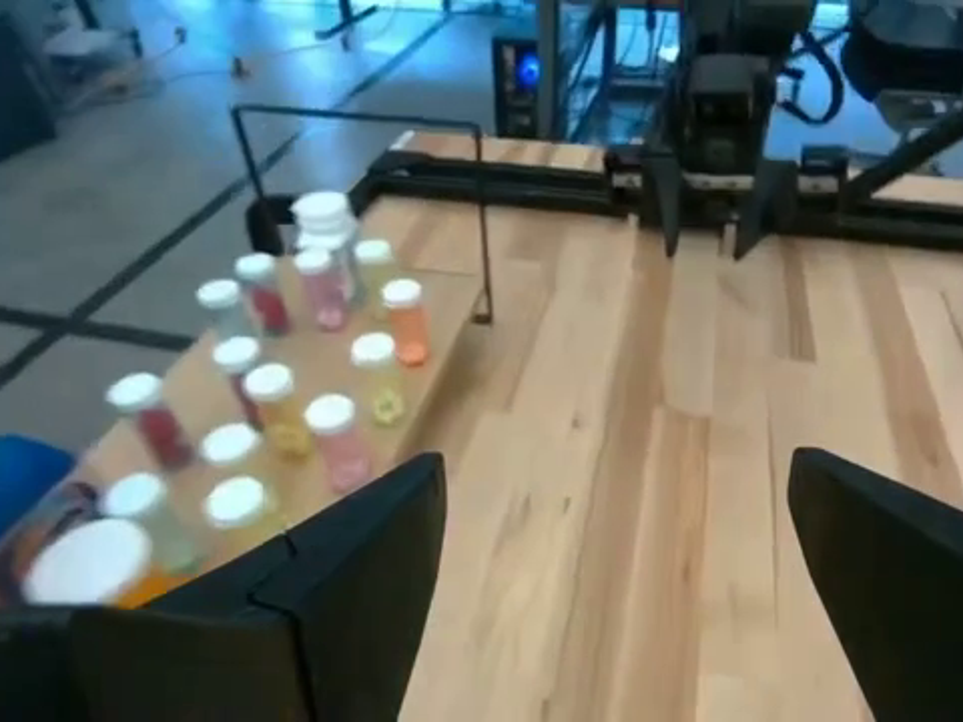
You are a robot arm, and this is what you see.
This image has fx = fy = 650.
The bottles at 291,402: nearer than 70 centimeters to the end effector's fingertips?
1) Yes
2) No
1)
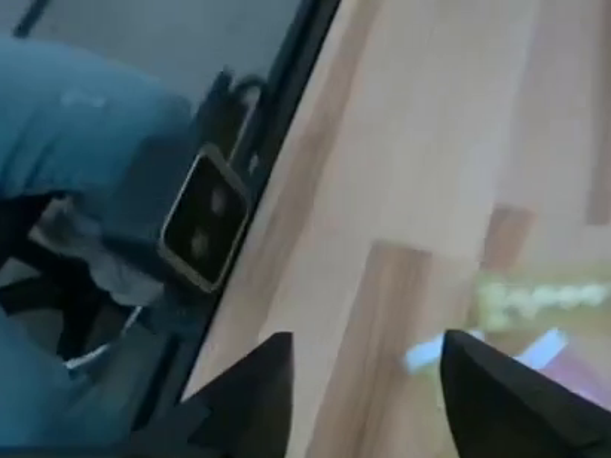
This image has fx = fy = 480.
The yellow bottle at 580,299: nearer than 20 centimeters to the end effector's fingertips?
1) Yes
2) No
1)
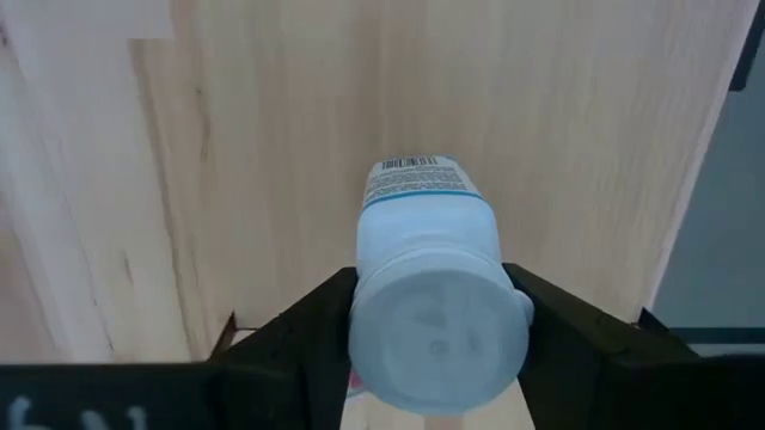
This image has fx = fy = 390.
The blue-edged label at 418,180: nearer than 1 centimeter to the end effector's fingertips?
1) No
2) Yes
1)
